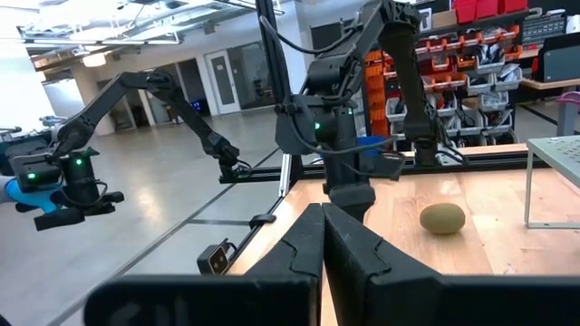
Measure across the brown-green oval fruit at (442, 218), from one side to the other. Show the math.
Physical size ≈ 5.3 cm
Edges: (442, 203), (442, 234)
Size in pixels = 234 − 203 = 31 px
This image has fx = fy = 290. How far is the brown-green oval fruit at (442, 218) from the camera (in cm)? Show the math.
Distance = focal length × physical size ÷ size in pixels = 290 × 5.3 ÷ 31 = 49.6 cm
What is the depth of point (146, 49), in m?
5.201
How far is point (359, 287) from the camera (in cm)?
6.2
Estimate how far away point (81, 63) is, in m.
4.981
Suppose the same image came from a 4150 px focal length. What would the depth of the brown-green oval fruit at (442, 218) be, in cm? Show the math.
Distance = focal length × physical size ÷ size in pixels = 4150 × 5.3 ÷ 31 = 709.5 cm
